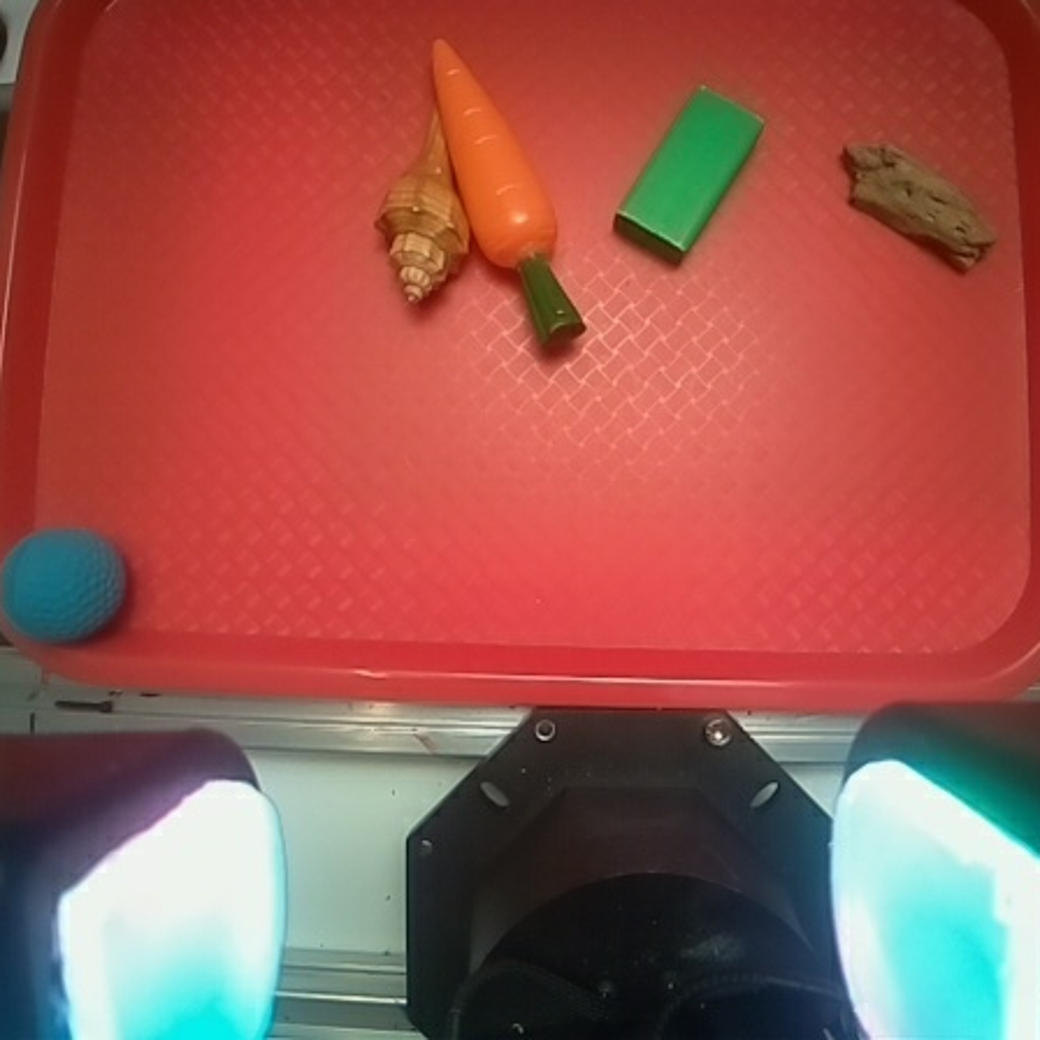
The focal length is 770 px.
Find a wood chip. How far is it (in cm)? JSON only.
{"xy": [920, 203], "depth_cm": 28.6}
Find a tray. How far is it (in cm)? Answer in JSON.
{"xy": [528, 555], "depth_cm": 28.4}
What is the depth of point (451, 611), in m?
0.28
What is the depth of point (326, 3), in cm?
30.2
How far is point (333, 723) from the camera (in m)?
0.29
